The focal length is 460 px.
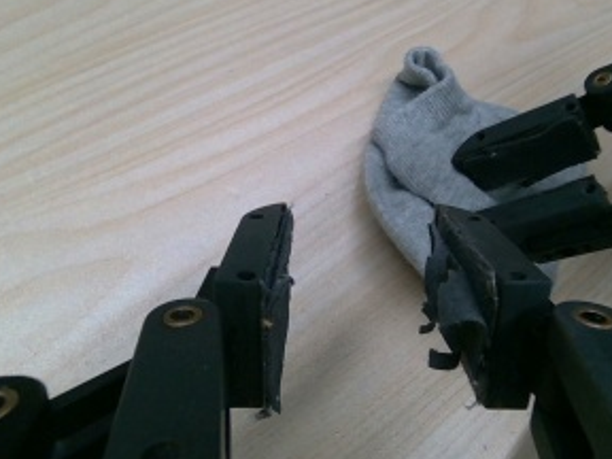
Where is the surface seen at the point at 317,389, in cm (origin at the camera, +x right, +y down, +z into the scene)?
(0.3, 4.4, 12.8)

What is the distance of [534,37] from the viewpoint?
0.220 meters

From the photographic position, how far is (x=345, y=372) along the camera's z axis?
0.429 ft

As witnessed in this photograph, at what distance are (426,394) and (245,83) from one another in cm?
13.1

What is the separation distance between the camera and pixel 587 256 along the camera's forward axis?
6.24 inches

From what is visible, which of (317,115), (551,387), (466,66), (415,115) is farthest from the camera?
(466,66)

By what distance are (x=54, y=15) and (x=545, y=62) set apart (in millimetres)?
218

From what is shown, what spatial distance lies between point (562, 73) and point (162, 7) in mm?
184

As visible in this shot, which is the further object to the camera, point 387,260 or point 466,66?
point 466,66

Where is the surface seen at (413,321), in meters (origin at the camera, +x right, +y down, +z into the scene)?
(0.033, 0.028, 0.140)

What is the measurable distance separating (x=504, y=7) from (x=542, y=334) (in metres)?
0.222

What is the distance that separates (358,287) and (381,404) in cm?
3.5

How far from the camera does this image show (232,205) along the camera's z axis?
0.507ft

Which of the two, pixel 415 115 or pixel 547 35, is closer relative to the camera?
pixel 415 115

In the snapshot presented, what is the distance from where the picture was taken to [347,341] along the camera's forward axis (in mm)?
135

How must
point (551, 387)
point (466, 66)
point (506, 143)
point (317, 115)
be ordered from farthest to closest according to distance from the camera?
point (466, 66)
point (317, 115)
point (506, 143)
point (551, 387)

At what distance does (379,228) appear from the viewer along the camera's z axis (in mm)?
156

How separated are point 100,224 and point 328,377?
0.084 m

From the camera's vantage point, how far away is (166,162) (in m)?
0.160

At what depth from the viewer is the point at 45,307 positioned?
13.2cm

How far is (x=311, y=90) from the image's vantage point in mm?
185

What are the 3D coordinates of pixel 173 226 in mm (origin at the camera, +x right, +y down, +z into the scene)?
(-42, -1, 149)

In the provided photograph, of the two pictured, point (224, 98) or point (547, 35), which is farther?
point (547, 35)
